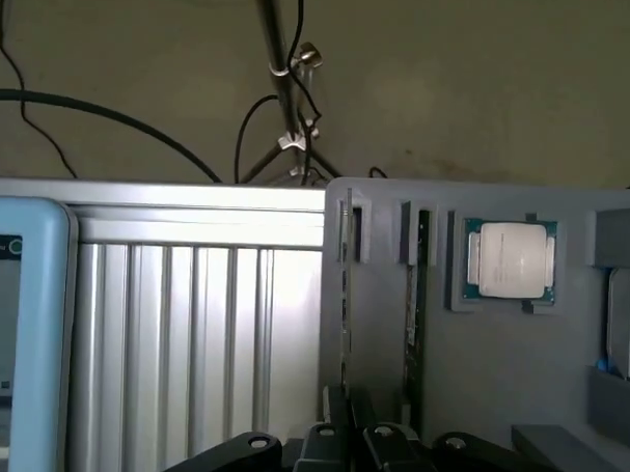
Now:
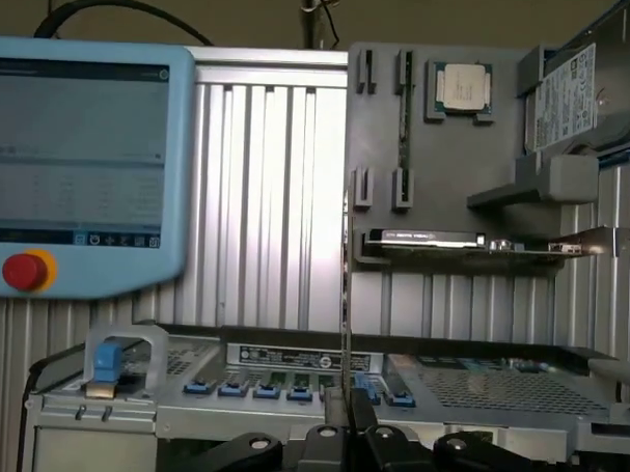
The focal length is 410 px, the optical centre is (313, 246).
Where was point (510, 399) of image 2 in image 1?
out of view
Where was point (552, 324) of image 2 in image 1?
out of view
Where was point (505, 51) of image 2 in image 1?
[576, 193]
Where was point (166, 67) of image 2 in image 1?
[18, 238]
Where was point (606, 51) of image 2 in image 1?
out of view
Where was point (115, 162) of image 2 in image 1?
out of view
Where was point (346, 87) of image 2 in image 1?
[321, 248]
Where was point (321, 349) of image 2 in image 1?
out of view
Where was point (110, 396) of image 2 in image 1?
out of view
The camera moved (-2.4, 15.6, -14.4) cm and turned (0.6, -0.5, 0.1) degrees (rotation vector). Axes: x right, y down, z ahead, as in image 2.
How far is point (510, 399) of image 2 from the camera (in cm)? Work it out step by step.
Match in image 1: out of view, so can't triangulate
Depth by eye ≈ 26.3 cm
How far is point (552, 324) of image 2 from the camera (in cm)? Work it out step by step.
Match in image 1: out of view, so can't triangulate
Depth by eye ≈ 38.9 cm
